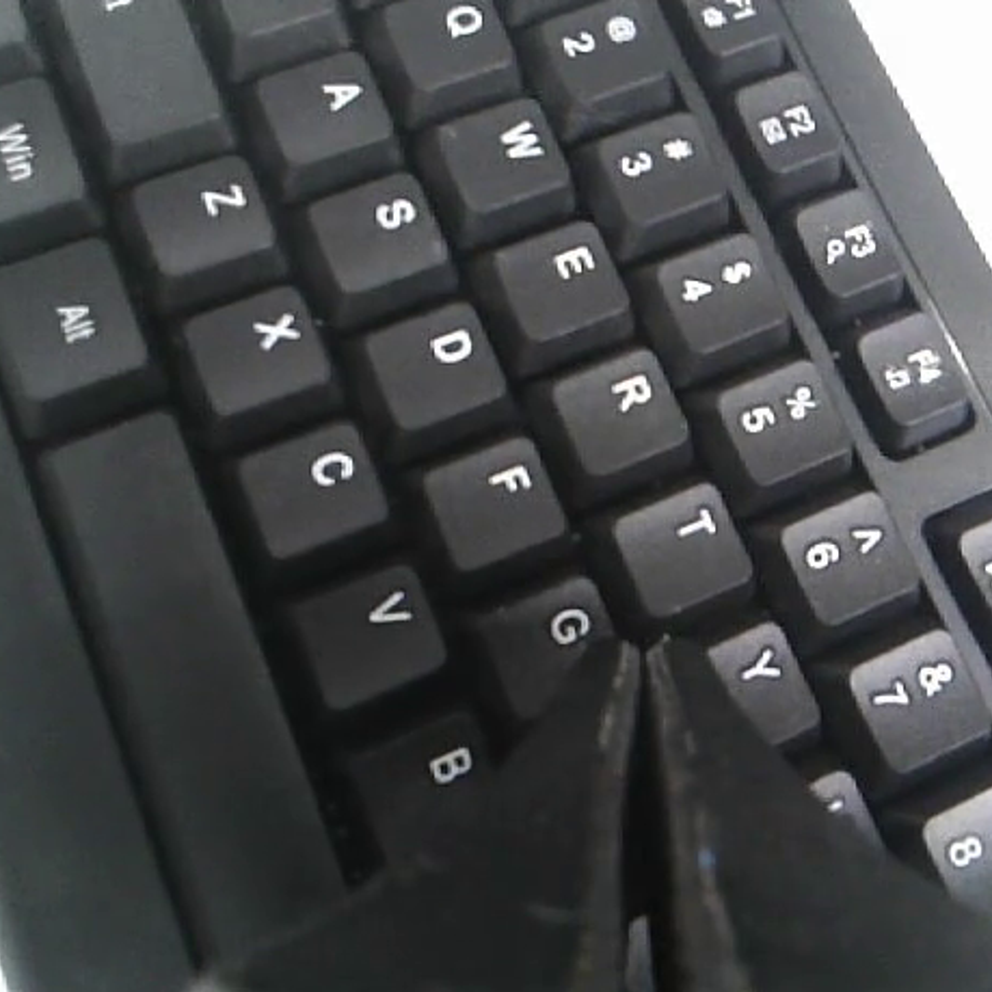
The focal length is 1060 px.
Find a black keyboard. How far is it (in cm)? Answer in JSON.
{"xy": [405, 351], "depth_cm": 13.1}
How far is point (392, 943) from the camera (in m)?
0.059
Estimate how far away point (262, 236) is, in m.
0.133
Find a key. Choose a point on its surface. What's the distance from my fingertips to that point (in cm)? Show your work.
Where the fingertips would meet: pixel (641, 775), depth ≈ 12.0 cm
Key: pixel (63, 333), depth ≈ 12.8 cm
Forward = object depth - fingertip depth = 12.8 - 12.0 = 0.8 cm
Right of the fingertips ≈ -6.9 cm
Down from the fingertips ≈ -5.1 cm
Straight-line distance = √(forward² + right² + down²) = √(0.8² + (-6.9)² + (-5.1)²) = 8.6 cm
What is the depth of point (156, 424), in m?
0.126
